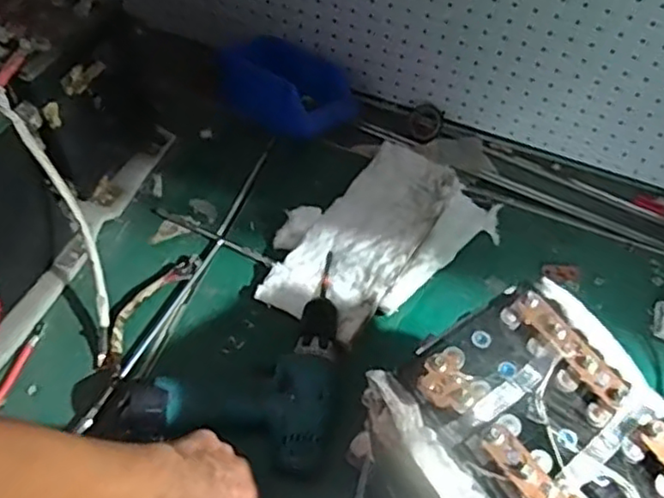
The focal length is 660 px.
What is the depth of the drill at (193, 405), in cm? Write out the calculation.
Opposite edges: (87, 430), (330, 430)
Physical size ≈ 25.6 cm
Size in pixels = 330 - 87 = 243 px
Distance from the camera = focal length · physical size / size in pixels = 660 · 25.6 / 243 = 69.5 cm
